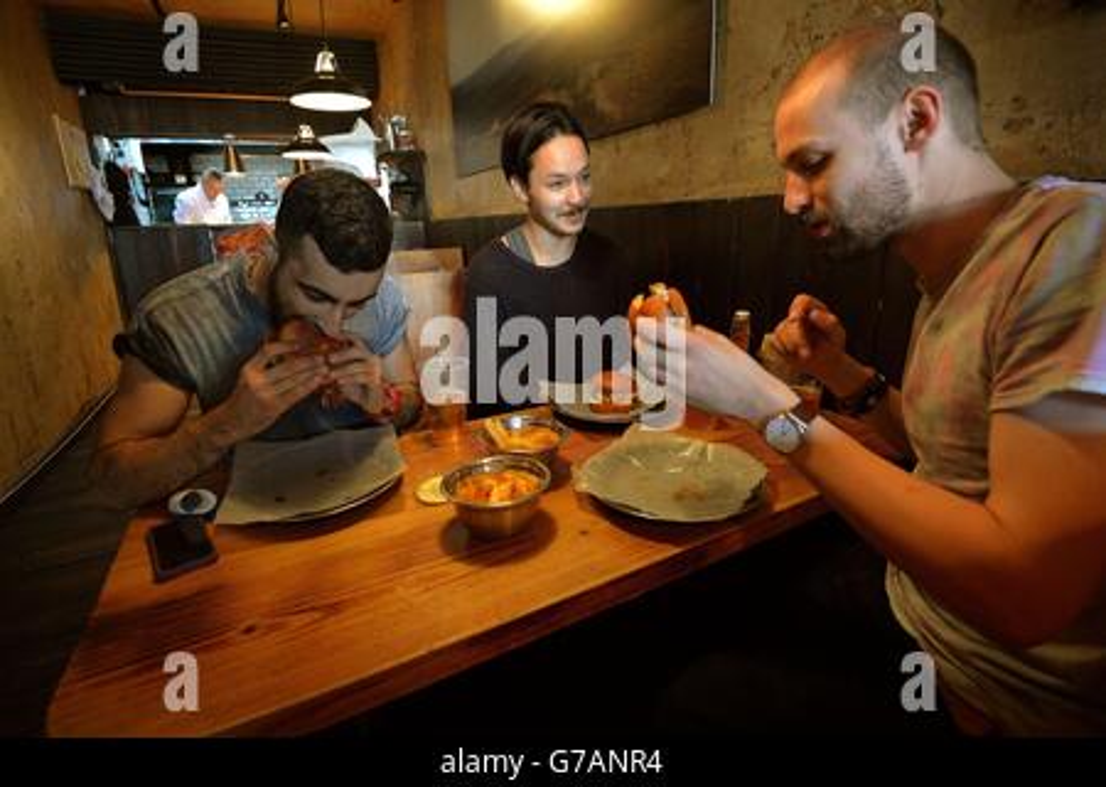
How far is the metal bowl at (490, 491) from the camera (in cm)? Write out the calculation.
Edges: (442, 483), (551, 483)
Real size: about 18.2 cm
Size in the image = 551 - 442 = 109 px
Focal length: about 550 px
Depth = focal length * real size / size in the image = 550 * 18.2 / 109 = 91.8 cm
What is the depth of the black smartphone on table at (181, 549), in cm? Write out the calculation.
Edges: (149, 557), (211, 538)
Real size: about 10.7 cm
Size in the image = sqrt((211 - 149)^2 + (557 - 538)^2) = 65 px
Depth = focal length * real size / size in the image = 550 * 10.7 / 65 = 90.5 cm
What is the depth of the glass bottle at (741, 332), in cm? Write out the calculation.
Edges: (745, 309), (741, 349)
Real size: about 10.2 cm
Size in the image = sqrt((745 - 741)^2 + (349 - 309)^2) = 40 px
Depth = focal length * real size / size in the image = 550 * 10.2 / 40 = 140.2 cm
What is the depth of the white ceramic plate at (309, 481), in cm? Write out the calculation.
Edges: (225, 488), (404, 465)
Real size: about 36.1 cm
Size in the image = sqrt((404 - 225)^2 + (488 - 465)^2) = 180 px
Depth = focal length * real size / size in the image = 550 * 36.1 / 180 = 110.3 cm
